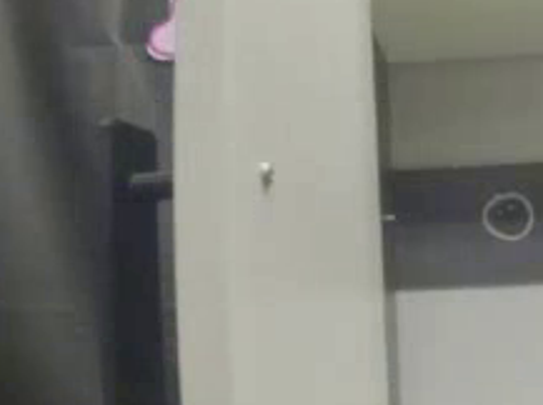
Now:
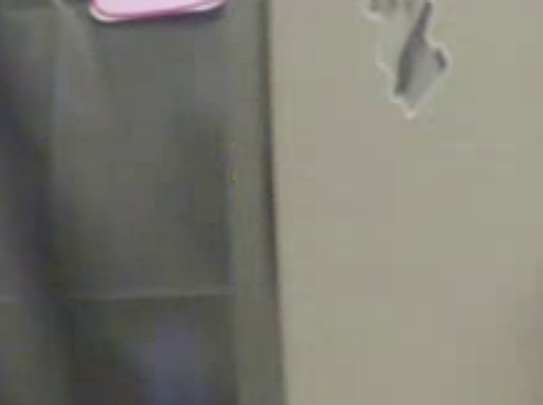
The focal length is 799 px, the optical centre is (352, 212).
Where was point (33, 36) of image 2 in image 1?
[94, 71]
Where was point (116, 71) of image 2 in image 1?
[171, 104]
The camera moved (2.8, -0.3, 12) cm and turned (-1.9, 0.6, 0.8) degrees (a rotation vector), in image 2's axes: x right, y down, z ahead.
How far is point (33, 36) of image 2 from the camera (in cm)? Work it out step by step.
Match in image 1: (94, 71)
Lens distortion: too large to triangulate
Depth by eye: about 94.0 cm
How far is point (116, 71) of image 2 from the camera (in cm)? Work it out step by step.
Match in image 1: (171, 104)
Lens distortion: too large to triangulate
Depth by eye: about 92.7 cm
